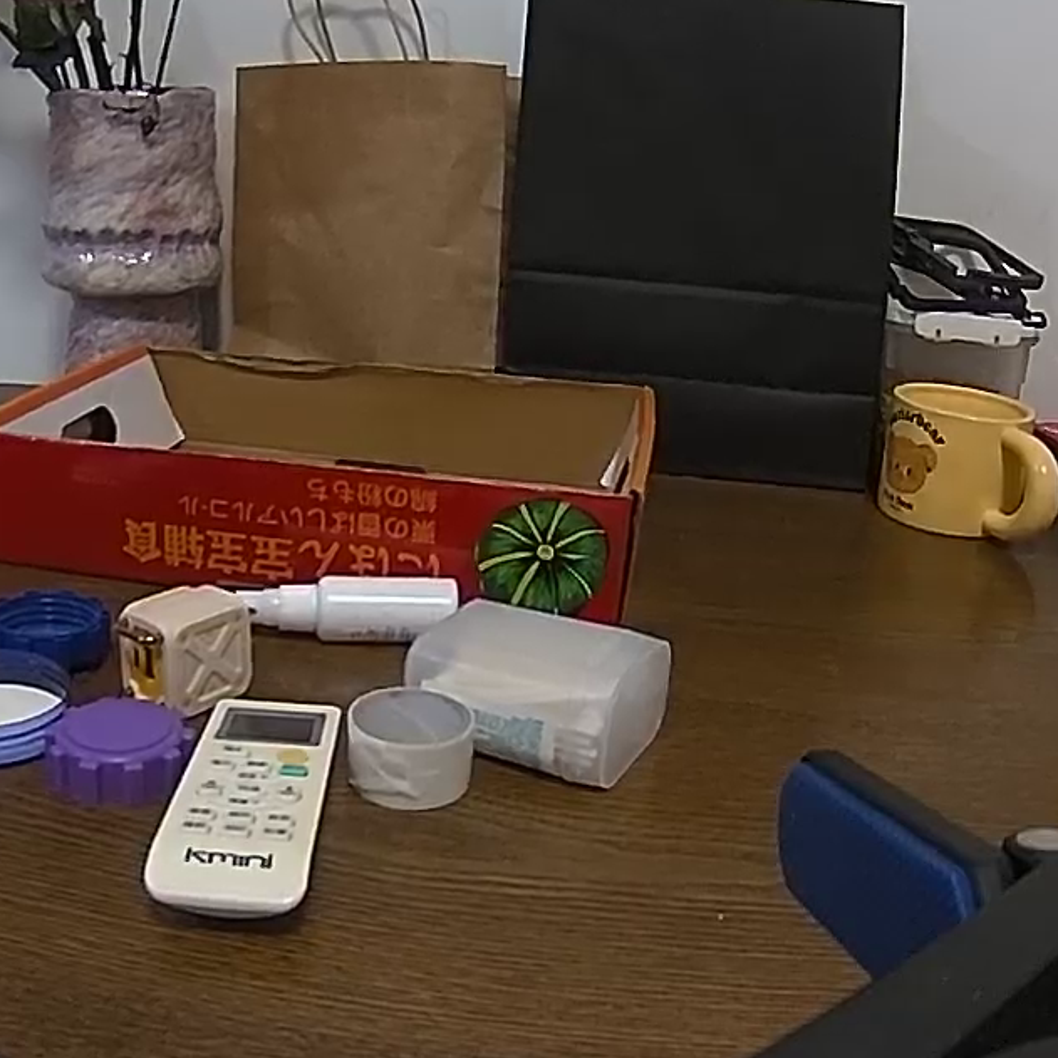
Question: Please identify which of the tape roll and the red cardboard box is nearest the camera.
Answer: the tape roll

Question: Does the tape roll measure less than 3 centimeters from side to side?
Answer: no

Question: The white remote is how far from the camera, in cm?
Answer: 37.7 centimeters

